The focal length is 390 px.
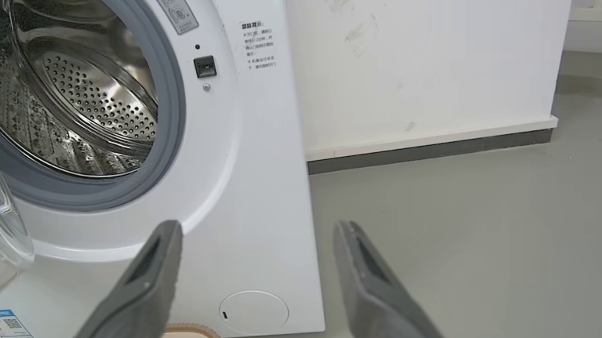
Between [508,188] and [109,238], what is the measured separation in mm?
904

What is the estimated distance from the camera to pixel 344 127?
1116 mm

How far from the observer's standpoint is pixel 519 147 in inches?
45.53

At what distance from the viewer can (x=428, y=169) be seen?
3.680 ft

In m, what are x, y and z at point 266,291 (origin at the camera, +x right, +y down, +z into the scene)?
(-0.054, 0.191, 0.589)

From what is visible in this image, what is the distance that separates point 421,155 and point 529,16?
0.40 metres

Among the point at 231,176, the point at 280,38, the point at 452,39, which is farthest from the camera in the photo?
the point at 452,39

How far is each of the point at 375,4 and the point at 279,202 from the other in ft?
2.17

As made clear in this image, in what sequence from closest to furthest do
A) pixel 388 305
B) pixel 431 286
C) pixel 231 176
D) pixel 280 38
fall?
pixel 388 305
pixel 280 38
pixel 231 176
pixel 431 286

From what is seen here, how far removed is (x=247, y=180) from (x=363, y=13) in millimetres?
657

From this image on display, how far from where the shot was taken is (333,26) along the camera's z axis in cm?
99.3

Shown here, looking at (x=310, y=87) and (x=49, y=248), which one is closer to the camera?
(x=49, y=248)

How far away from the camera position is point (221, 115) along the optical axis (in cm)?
46.7

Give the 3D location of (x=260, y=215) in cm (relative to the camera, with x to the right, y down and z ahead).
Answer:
(-5.6, 6.3, 51.7)

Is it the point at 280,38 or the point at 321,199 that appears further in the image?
the point at 321,199

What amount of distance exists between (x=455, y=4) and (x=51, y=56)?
908 millimetres

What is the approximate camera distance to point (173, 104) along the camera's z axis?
45.9 cm

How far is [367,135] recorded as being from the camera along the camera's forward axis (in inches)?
44.49

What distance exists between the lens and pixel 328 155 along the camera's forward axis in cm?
115.0

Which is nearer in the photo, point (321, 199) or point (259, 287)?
point (259, 287)

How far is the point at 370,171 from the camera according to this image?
1158 mm

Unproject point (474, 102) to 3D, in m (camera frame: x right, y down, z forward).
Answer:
(0.446, -0.170, 1.098)

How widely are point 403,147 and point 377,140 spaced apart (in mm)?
73
